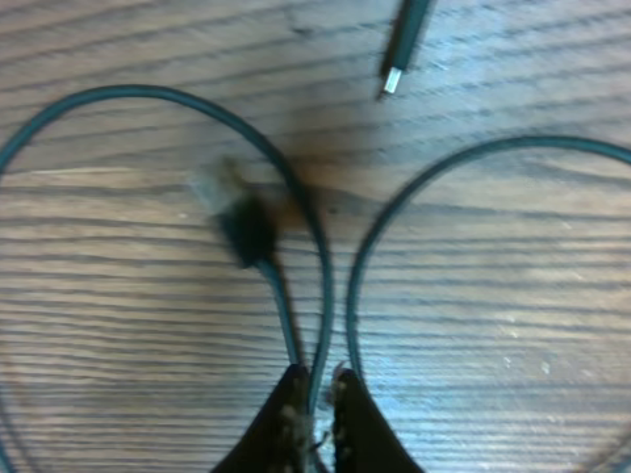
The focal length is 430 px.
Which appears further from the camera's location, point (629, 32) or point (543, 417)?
point (543, 417)

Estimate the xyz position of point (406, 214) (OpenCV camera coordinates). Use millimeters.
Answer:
(28, -7, 128)

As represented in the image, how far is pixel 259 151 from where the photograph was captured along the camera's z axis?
0.13 m

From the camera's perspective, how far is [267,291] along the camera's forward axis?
13.7cm

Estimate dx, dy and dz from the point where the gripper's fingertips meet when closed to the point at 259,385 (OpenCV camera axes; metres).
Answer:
(-0.021, 0.017, 0.050)

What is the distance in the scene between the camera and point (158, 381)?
0.483 feet

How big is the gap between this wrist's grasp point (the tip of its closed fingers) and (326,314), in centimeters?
4.3

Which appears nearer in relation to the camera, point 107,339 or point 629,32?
point 629,32

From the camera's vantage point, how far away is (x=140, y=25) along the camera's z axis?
0.396 feet

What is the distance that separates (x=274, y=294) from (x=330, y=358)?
0.03m

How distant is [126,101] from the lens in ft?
0.41

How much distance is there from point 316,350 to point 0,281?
0.11 metres

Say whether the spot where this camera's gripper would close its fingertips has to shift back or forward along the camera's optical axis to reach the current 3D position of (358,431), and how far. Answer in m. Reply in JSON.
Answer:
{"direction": "back", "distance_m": 0.031}

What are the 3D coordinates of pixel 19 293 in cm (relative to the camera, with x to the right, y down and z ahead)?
(-9.8, 1.9, 14.3)

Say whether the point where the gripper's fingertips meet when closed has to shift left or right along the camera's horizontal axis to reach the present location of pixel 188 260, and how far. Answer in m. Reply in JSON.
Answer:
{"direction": "left", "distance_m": 0.042}

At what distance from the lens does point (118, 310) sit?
142mm

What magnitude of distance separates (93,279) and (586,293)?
0.514ft

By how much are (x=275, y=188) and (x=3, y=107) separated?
0.277 ft

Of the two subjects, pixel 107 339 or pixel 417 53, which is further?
pixel 107 339

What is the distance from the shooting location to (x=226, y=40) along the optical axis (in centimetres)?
12.0

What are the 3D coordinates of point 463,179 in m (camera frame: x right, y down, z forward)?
(0.044, -0.017, 0.124)

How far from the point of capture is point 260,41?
4.70 inches

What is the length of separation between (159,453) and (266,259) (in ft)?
0.28

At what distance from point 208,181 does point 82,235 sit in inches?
1.78

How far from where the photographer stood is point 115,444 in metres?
0.15
